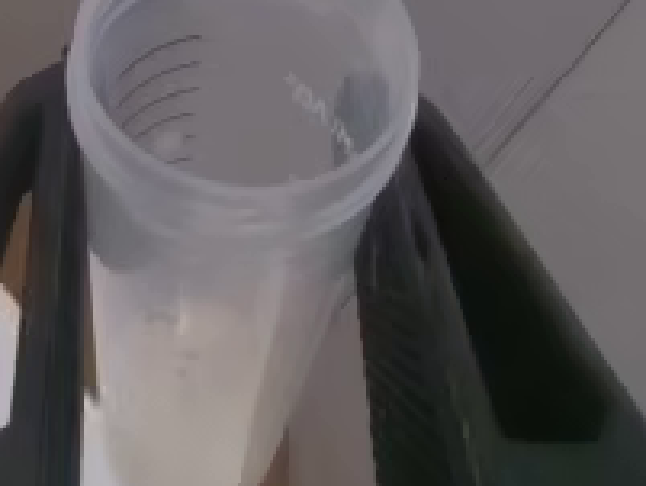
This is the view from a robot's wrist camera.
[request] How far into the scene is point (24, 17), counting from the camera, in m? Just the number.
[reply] 1.350
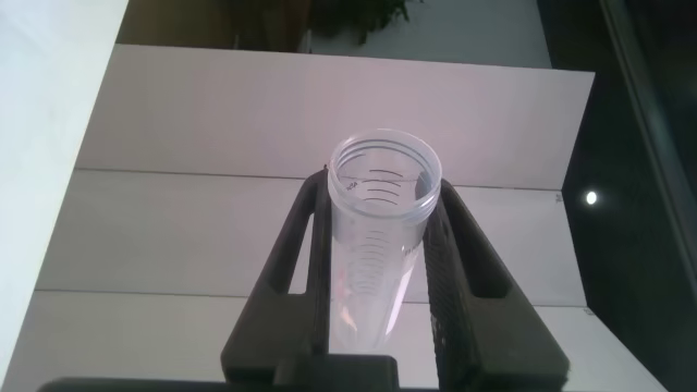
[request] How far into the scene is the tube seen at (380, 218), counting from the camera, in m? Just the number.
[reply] 0.102
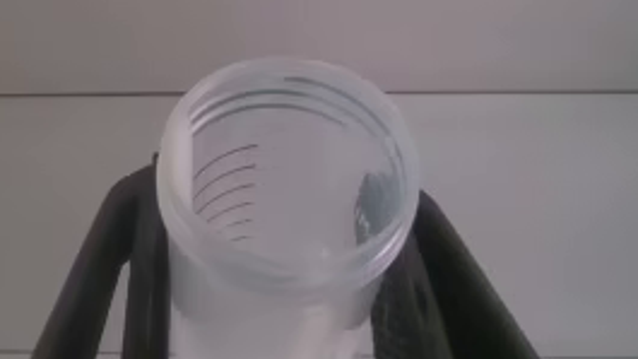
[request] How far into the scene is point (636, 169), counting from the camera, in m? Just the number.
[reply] 1.259
